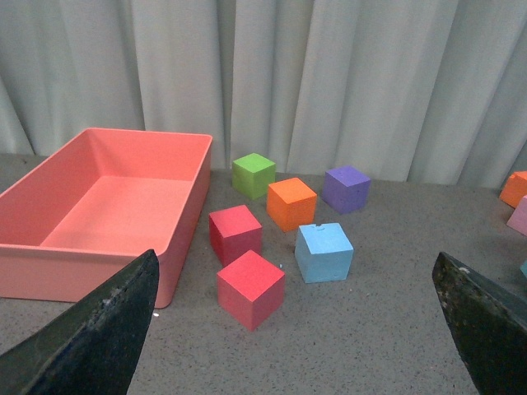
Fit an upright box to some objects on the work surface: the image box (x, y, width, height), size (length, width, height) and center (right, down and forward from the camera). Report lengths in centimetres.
1. pink cube: [217, 251, 68, 80], [6.2, 6.0, 6.0], [-1.6, 11.9, 40.5] cm
2. light blue cube: [295, 223, 59, 60], [6.8, 5.4, 6.0], [8.1, 8.4, 46.9] cm

